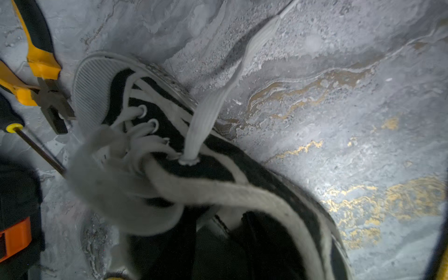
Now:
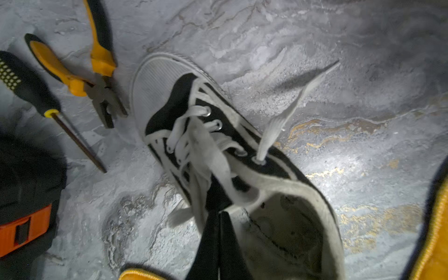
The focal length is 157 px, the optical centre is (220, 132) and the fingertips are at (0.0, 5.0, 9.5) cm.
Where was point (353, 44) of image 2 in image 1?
out of view
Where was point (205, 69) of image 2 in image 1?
[143, 52]
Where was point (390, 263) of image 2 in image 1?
[406, 260]
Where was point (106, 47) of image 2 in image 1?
[45, 48]
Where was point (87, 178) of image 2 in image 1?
[59, 189]
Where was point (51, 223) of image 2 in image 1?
[34, 237]
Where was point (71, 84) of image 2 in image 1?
[18, 94]
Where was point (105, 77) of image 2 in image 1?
[49, 80]
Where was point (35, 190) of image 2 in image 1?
[1, 206]
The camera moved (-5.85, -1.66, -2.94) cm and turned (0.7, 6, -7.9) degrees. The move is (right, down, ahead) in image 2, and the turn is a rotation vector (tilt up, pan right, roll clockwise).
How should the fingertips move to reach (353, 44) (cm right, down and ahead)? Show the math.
Match in image 1: out of view, so can't triangulate
Estimated depth ≈ 14.1 cm
Right of the camera ≈ 12.0 cm
Down from the camera ≈ -7.4 cm
From the fingertips = (right, down, depth) - fingertips = (12.0, -7.4, 14.1) - (0.0, 5.0, 9.5) = (12.0, -12.4, 4.6) cm
Between the fingers? no
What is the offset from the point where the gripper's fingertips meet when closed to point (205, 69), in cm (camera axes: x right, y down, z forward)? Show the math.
Match in image 1: (143, 52)
Lens distortion: small
Without the rotation = (143, 52) rotated by (-0.7, -6, 7.9) degrees = (135, 39)
Disparity in x = 135 - 205 = -70 px
Pixels from centre = 135 - 220 = -85 px
Depth = (focal length × move right - pixels from centre × move ahead) / disparity = (157 × (-5.85) - (-85) × (-2.94)) / (-70) = (-918.45 - 249.9) / (-70) = -1168.35 / (-70) = 16.7 cm
Right of the camera ≈ -1.5 cm
Down from the camera ≈ -6.2 cm
From the fingertips = (right, down, depth) - fingertips = (-1.5, -6.2, 16.7) - (0.0, 5.0, 9.5) = (-1.5, -11.2, 7.2) cm
Between the fingers? no
